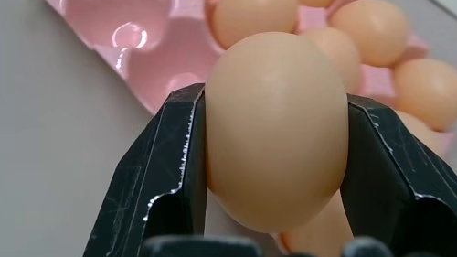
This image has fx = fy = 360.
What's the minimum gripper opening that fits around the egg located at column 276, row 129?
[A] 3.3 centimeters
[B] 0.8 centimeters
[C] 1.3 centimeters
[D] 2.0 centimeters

A

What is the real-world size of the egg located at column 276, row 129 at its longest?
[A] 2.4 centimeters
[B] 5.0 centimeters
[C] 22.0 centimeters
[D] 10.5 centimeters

B

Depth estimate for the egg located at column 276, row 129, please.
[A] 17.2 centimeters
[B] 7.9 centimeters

B

